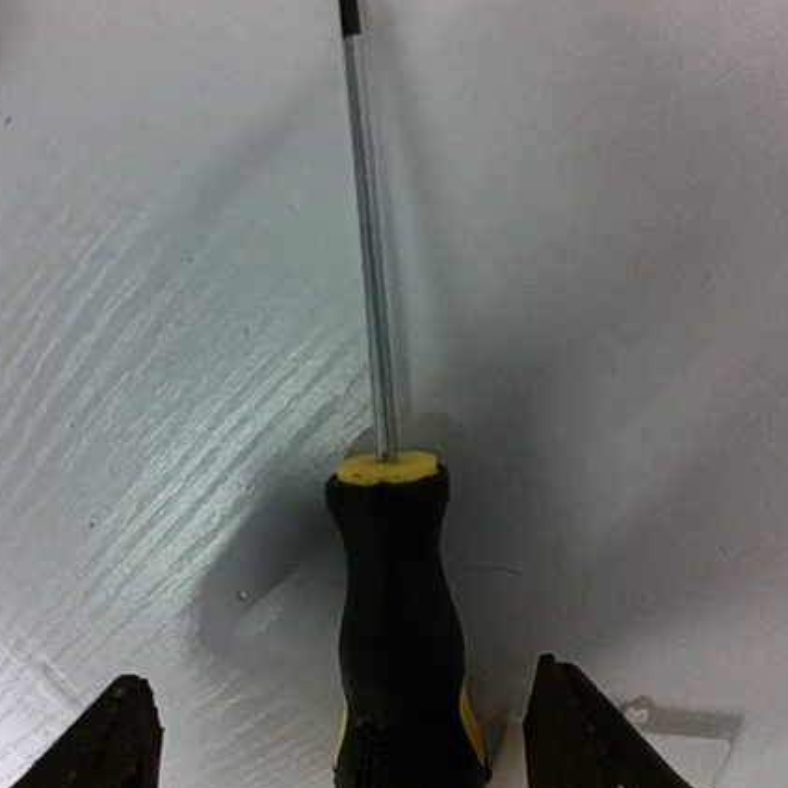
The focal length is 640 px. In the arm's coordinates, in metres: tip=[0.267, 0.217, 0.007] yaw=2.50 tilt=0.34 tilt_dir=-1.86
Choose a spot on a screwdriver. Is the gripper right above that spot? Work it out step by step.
Screwdriver: at (409, 759)
Going straight down, the gripper lands at: (341, 710)
Error right in the picture ≈ 0.011 m
Error up in the picture ≈ -0.002 m
Picture right, in the arm's axes = (cos(yaw), sin(yaw)) = (cos(2.50), sin(2.50)) = (-0.801, 0.598)
Picture up, in the arm's axes = (-sin(yaw), cos(yaw)) = (-0.598, -0.801)
Move = error right × picture right + error up × picture up = 0.011 × (-0.801, 0.598) + (-0.002) × (-0.598, -0.801) = (-0.008, 0.008) m
New position = tip + move = (0.267, 0.217) + (-0.008, 0.008) = (0.259, 0.225) m
Length of the move = √((-0.008)² + 0.008²) = 0.011 m
Lined up (within 0.02 m)? 0.011 < 0.02, so yes
